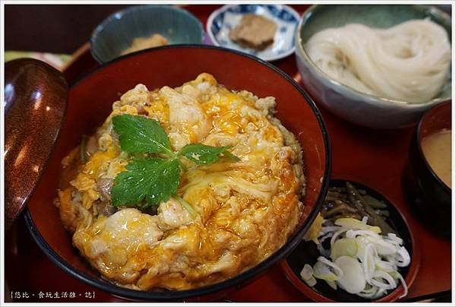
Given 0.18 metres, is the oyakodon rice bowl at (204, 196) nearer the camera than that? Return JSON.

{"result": false}

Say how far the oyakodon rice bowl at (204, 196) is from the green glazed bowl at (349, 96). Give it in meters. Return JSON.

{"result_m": 0.144}

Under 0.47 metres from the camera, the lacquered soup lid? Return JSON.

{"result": true}

